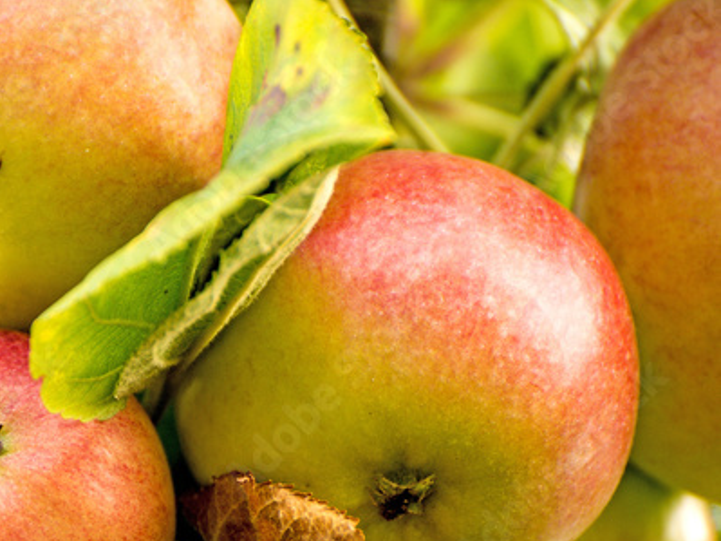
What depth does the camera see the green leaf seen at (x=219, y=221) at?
approx. 35.3 cm
